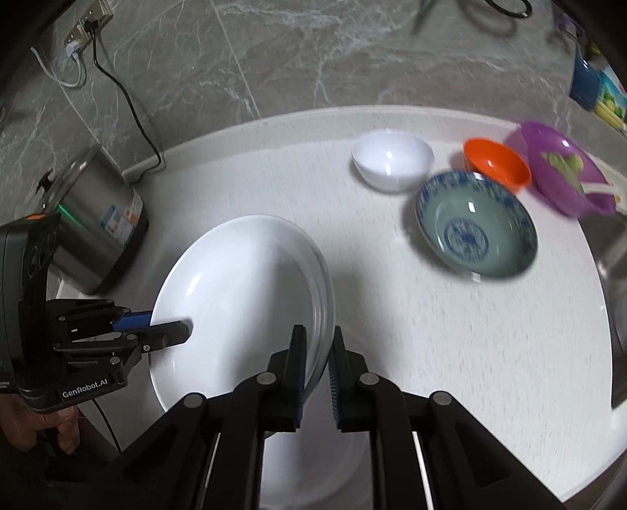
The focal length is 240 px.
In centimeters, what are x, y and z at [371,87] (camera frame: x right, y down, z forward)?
(9.4, -29.7, 29.7)

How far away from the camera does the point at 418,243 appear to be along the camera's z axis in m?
0.264

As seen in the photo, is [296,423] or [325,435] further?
[325,435]

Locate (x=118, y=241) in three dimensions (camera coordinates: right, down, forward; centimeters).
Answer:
(-34.2, -5.2, 31.6)

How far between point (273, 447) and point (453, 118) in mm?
529

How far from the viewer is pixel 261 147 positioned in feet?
1.384

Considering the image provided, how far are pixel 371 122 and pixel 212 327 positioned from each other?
39.0cm

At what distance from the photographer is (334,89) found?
1.021 feet

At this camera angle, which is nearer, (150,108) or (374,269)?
(374,269)

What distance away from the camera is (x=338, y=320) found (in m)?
0.244

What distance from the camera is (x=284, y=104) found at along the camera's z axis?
34.8 cm

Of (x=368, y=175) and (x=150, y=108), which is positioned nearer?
(x=368, y=175)

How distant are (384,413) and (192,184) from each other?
51.3 centimetres

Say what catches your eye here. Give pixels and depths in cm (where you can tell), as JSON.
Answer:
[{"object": "steel cooker", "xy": [94, 235]}, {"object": "orange bowl", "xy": [496, 165], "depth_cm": 27.2}, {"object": "purple bowl", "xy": [564, 169]}, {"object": "small white bowl", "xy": [392, 160], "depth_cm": 33.7}]

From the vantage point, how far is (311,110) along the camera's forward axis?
0.354m

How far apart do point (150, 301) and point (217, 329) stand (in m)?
0.249

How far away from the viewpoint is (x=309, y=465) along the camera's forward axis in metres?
0.178

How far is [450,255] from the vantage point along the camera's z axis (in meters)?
0.243
